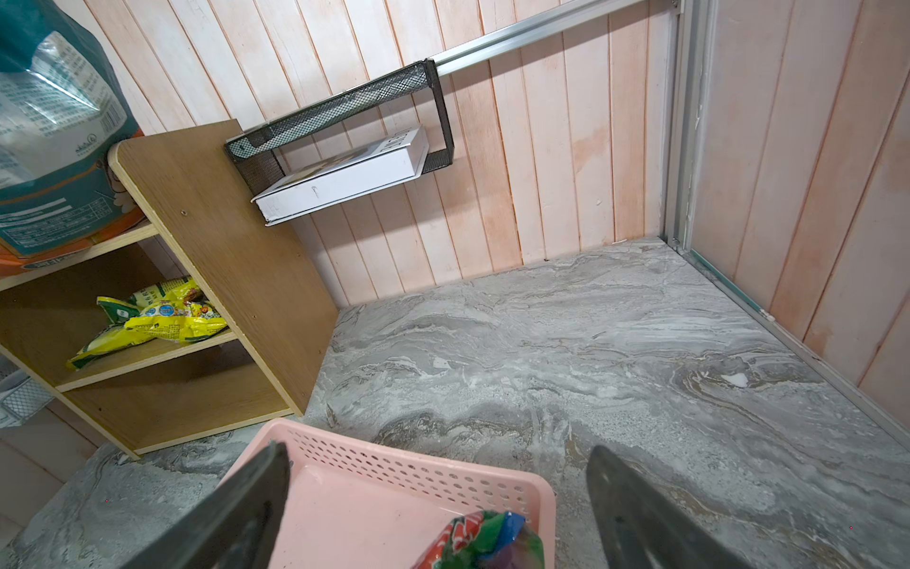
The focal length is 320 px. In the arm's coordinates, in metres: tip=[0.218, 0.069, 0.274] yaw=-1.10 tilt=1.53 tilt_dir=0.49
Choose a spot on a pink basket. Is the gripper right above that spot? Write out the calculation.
Pink basket: pixel (374, 499)
Going straight down, the gripper lands: below the image
Error right in the image: about -0.162 m
Error up in the image: about 0.143 m
Image right, in the arm's axes = (cos(yaw), sin(yaw)) = (cos(-1.10), sin(-1.10)) = (0.454, -0.891)
Image up, in the arm's axes = (-sin(yaw), cos(yaw)) = (0.891, 0.454)
Move = error right * image right + error up * image up = -0.162 * (0.454, -0.891) + 0.143 * (0.891, 0.454) = (0.054, 0.209) m
New position = tip + move = (0.218, 0.069) + (0.054, 0.209) = (0.272, 0.278) m
Length of the move = sqrt(0.054^2 + 0.209^2) = 0.216 m
Lined up (within 0.02 m)? 0.216 >= 0.02, so no
